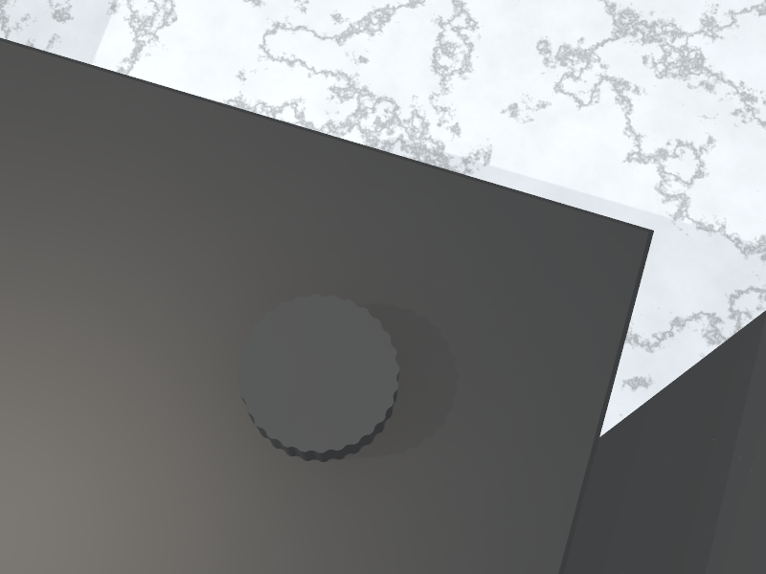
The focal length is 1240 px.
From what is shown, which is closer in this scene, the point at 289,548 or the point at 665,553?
the point at 289,548

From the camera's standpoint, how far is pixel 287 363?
417mm

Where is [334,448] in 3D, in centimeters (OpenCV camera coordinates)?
(-1.6, 5.4, 41.0)

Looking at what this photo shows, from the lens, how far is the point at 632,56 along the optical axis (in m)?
1.320

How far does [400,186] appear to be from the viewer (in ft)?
1.509

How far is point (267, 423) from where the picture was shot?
0.411 m

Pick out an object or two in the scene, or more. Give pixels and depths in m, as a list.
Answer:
- cap [319,377]: 0.416 m

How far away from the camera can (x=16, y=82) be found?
0.468 meters

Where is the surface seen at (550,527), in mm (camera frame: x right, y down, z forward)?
(58, 83, 428)

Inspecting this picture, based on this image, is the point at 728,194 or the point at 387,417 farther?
the point at 728,194

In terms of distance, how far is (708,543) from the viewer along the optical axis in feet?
1.688

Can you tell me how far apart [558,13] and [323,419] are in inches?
39.48

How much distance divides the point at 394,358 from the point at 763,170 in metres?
0.967

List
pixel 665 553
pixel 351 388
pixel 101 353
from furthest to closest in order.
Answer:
1. pixel 665 553
2. pixel 101 353
3. pixel 351 388

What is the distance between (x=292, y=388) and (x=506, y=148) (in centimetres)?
90.8

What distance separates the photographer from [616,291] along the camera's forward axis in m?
0.451

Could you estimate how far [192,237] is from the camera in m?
0.453
